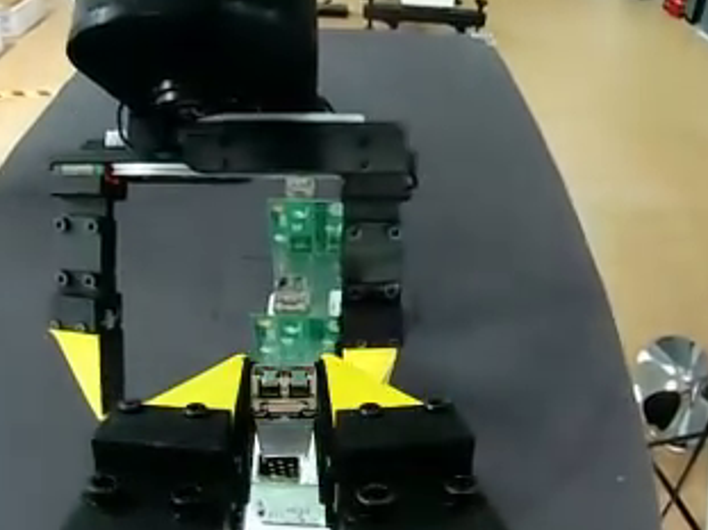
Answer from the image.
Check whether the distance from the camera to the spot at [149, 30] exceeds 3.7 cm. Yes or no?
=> Yes
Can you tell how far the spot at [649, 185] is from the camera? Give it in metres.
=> Approx. 1.661 m
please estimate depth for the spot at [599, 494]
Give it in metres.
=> Approx. 0.288 m
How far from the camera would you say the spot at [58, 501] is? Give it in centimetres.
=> Approx. 26.3 cm
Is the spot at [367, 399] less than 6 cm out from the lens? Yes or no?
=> No
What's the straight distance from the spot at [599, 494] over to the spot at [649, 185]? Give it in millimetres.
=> Approx. 1768 mm
